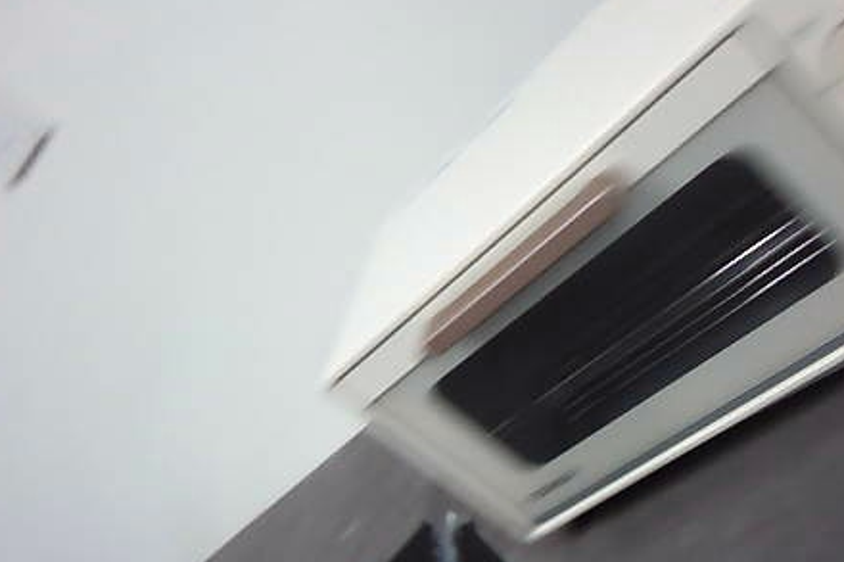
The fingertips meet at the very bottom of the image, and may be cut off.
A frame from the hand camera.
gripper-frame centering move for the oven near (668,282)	right 0.110m, then down 0.042m
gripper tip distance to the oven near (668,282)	0.330m
